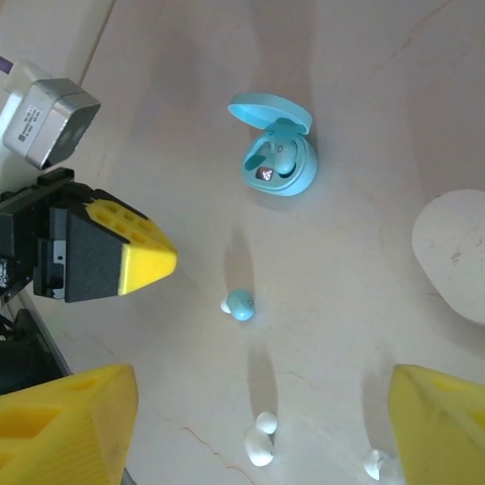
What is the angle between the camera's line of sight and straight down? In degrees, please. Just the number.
47
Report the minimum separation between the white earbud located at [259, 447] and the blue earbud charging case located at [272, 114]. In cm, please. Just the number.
13.6
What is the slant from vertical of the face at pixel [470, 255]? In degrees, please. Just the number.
87
